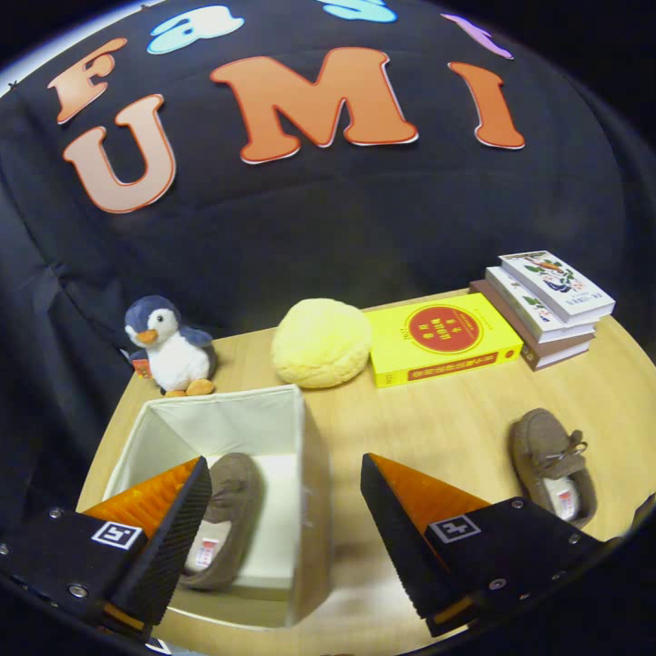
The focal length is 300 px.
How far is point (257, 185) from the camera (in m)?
0.532
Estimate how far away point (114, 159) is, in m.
0.483
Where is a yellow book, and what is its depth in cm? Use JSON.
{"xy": [445, 339], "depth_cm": 45.0}
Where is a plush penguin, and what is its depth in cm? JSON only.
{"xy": [171, 346], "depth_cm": 49.5}
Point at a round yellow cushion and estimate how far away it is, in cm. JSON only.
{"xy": [322, 343], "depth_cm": 42.6}
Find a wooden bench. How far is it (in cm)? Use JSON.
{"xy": [440, 428], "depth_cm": 36.5}
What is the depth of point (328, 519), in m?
0.273
